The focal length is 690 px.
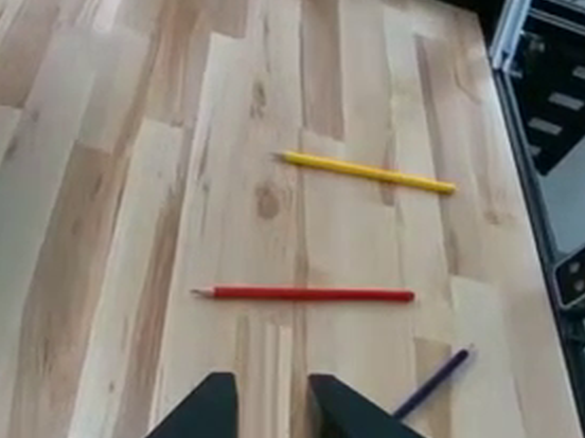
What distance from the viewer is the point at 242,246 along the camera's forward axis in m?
0.506

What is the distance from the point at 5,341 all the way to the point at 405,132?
1.403ft

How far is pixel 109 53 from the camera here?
58.8 centimetres

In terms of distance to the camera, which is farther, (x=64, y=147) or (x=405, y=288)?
(x=405, y=288)

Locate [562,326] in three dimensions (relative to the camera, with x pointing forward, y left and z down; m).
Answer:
(0.577, -0.218, 0.089)

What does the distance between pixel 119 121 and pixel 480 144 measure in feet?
1.186

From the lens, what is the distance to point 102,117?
1.760 feet

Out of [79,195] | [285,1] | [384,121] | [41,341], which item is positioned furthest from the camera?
[285,1]

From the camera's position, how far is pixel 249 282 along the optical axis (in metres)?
0.486

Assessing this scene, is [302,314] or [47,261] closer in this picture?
[47,261]

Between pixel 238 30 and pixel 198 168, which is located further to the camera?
pixel 238 30

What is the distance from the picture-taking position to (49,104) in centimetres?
52.3

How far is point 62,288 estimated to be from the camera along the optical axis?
1.392 ft

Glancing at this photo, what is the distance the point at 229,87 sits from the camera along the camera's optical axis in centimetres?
61.9

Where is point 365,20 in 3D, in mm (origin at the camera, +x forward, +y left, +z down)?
(784, -76, -214)

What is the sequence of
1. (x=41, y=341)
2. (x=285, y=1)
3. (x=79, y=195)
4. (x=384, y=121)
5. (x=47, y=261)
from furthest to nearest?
(x=285, y=1)
(x=384, y=121)
(x=79, y=195)
(x=47, y=261)
(x=41, y=341)

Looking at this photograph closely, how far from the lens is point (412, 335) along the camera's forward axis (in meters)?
0.513

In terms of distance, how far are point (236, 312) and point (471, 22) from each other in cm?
56.7

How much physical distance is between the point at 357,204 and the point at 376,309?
10.5cm

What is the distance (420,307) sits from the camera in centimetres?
53.5

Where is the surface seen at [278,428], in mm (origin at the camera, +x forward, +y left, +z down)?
(420, 9, 131)

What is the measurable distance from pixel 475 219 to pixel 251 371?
0.936 ft

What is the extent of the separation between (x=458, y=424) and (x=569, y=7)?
64.9 cm
